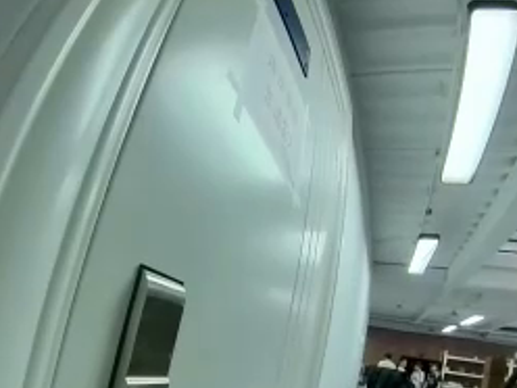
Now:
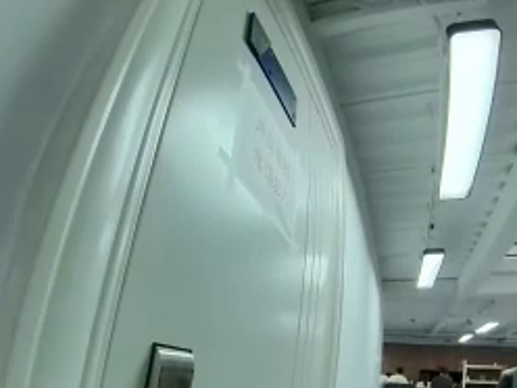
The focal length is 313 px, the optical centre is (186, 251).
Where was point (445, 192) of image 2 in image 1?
[447, 175]
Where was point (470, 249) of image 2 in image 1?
[464, 239]
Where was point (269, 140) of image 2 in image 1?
[281, 81]
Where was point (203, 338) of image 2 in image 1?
[195, 274]
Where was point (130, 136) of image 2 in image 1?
[131, 25]
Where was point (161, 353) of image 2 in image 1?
[149, 279]
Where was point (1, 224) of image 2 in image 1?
out of view
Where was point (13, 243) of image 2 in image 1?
out of view
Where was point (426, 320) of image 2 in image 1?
[412, 307]
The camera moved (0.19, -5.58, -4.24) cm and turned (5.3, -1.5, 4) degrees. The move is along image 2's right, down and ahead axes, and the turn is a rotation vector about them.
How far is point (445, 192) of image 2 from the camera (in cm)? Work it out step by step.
Match in image 1: (447, 175)
Lens distortion: too large to triangulate
Estimated depth ≈ 154.3 cm
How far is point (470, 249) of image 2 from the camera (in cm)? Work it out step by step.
Match in image 1: (464, 239)
Lens distortion: too large to triangulate
Estimated depth ≈ 228.9 cm
